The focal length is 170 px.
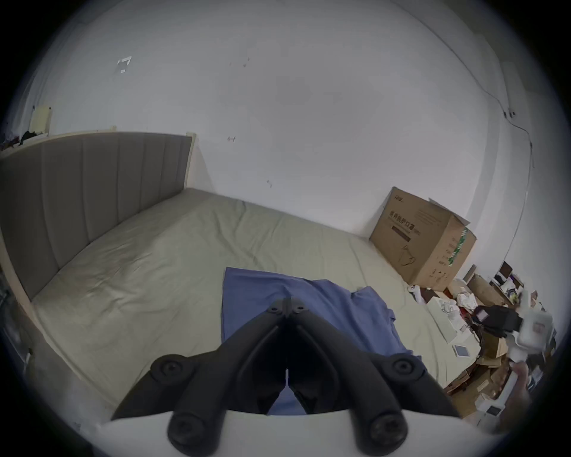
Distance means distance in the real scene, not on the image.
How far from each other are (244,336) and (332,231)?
1.174m

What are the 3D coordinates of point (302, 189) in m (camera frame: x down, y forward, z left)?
(-0.274, 1.156, -0.115)

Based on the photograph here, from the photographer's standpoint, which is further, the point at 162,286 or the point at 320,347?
the point at 162,286

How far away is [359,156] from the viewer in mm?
1074

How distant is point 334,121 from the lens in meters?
0.964

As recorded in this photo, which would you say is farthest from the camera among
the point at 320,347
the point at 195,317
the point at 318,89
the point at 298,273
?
the point at 318,89

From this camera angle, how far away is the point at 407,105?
87.9 cm

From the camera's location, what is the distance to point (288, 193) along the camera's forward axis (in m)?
1.159

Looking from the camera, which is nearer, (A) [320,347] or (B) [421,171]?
(A) [320,347]

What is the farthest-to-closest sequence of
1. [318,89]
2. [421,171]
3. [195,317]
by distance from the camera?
1. [421,171]
2. [318,89]
3. [195,317]

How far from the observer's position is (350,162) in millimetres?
1091

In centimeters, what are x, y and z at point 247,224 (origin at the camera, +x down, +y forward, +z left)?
(-2.5, 83.3, 19.1)

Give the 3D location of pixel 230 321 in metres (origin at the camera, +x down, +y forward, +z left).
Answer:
(0.213, 0.339, 0.128)

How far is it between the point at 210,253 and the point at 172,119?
3.534 feet

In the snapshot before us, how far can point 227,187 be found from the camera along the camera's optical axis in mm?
1112

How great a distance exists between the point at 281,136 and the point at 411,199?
994mm

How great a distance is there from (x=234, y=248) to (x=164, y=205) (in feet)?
1.585

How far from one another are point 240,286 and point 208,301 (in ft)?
0.348

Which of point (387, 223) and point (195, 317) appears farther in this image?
point (387, 223)

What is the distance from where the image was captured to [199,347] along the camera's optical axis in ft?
0.838

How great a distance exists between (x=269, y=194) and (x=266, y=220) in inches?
10.86

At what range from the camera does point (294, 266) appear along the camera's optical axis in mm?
635

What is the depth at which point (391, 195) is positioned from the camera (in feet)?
3.906
